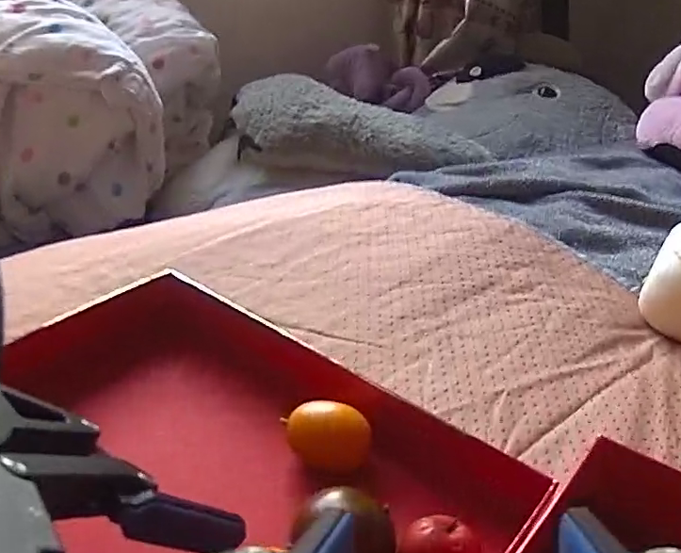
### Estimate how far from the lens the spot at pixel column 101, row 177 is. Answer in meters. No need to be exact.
~0.86 meters

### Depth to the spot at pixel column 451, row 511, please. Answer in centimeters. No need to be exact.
~29 centimeters

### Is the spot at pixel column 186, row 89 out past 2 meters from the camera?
no

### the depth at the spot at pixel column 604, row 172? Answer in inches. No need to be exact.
~29 inches

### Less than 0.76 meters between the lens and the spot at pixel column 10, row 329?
yes

